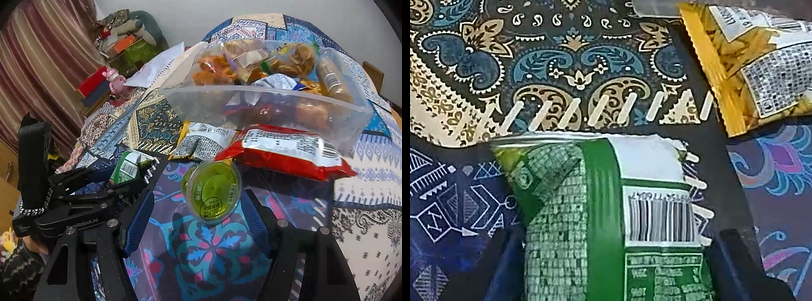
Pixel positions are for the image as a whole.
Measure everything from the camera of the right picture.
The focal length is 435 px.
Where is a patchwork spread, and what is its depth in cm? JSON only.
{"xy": [505, 5], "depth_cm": 17.7}
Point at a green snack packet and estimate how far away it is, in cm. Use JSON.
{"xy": [610, 251], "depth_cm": 9.9}
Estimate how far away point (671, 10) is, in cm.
18.7
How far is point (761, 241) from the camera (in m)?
0.130
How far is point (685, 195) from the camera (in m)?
0.111
